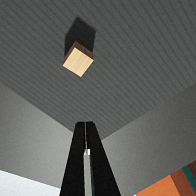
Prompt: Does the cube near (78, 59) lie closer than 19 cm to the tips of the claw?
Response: yep

